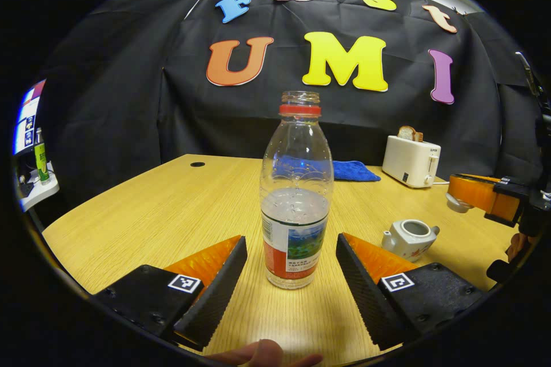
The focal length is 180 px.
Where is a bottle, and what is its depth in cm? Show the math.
Location: (296, 176)
Endpoints: (260, 190), (332, 190)
Apparent size = 332 - 260 = 72 px
True size ≈ 5.0 cm
Distance from the camera = focal length * true size / apparent size = 180 * 5.0 / 72 = 12.5 cm
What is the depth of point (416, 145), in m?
0.441
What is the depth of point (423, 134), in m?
0.650
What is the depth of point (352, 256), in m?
0.103
